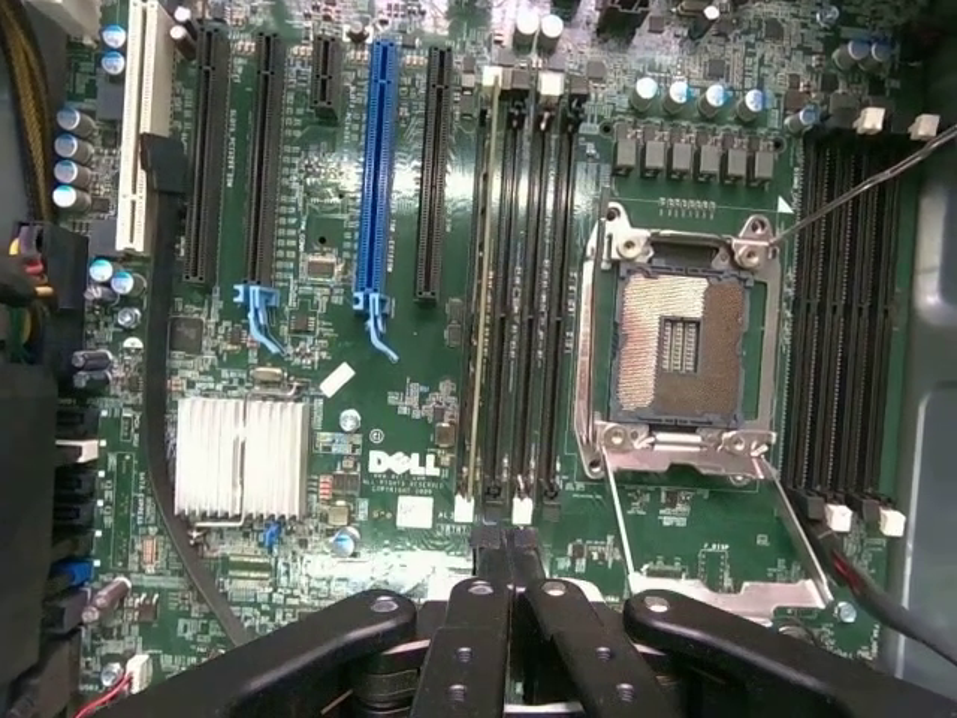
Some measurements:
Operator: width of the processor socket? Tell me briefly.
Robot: About 4.8 cm, judging by the image.
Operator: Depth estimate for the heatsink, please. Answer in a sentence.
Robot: The camera is 20.9 cm from the heatsink.
